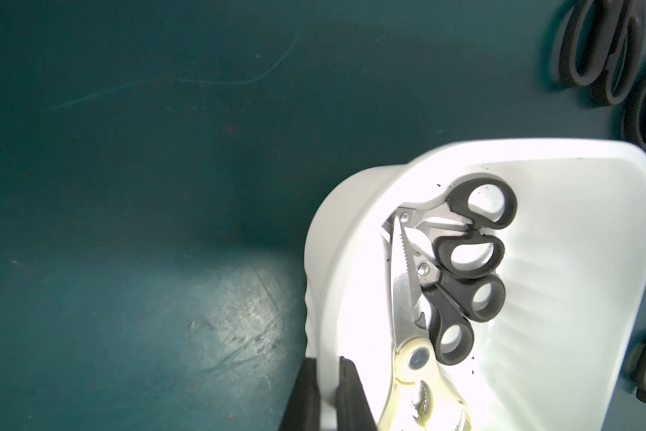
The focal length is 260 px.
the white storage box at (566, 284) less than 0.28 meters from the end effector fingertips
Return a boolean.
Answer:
true
